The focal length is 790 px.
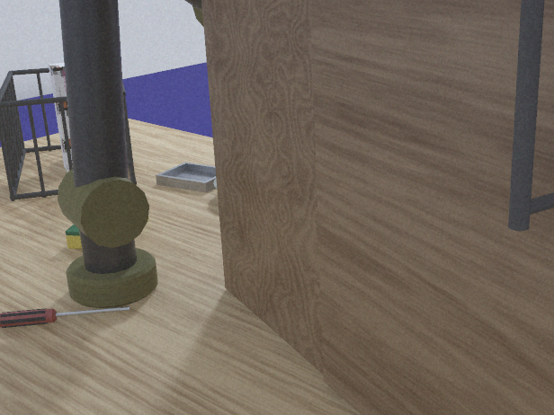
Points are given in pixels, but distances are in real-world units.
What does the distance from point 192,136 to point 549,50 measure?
123.3 centimetres

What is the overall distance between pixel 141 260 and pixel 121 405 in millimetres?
248

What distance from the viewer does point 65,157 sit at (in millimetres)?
1406

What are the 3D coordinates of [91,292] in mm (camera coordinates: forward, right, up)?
(901, -210, -96)

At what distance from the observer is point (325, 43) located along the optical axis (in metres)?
0.607

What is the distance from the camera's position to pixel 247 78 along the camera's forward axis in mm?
762

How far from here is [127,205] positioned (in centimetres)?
88.6

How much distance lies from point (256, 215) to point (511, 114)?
0.402 meters

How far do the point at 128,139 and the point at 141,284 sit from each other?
0.430m

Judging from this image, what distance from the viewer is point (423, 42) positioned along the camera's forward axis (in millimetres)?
502

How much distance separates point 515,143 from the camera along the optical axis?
39.7 centimetres

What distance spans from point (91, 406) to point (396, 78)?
416mm

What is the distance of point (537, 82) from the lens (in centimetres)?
38.4

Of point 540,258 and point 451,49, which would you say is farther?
point 451,49

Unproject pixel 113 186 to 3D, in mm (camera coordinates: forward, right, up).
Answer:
(872, -178, 23)

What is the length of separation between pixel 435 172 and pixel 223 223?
1.370 feet

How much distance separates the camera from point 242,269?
0.877 metres

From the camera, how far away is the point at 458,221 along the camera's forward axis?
50.7cm

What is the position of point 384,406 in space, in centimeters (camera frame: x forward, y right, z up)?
(64.3, 8.8, -16.4)
